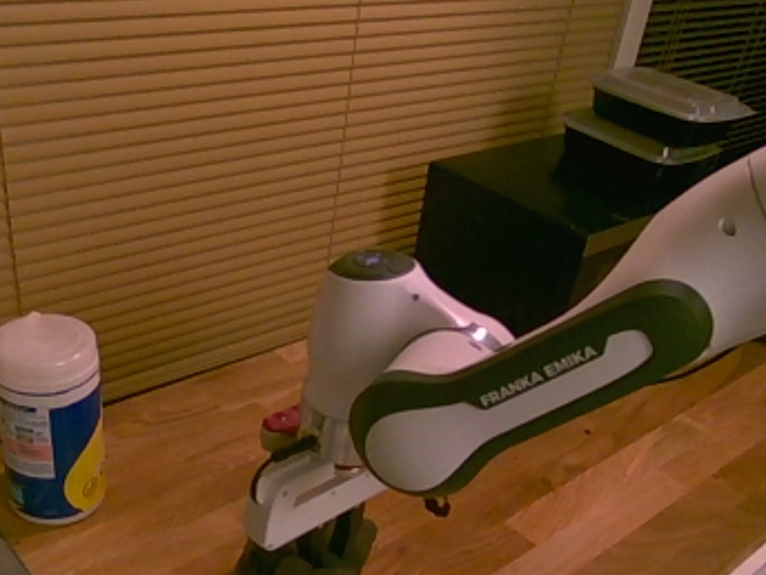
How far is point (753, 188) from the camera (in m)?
0.530
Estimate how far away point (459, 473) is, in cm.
62.2
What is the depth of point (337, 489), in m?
0.807
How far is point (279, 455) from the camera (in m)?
0.748
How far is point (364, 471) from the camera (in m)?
0.823
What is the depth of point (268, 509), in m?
0.762
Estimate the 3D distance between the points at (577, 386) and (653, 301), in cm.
7.0
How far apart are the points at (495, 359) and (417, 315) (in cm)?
12.0
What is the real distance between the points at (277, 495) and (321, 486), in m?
0.056
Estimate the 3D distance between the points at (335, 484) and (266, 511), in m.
0.074
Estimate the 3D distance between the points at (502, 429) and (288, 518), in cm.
24.6
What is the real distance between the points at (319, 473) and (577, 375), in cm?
27.5
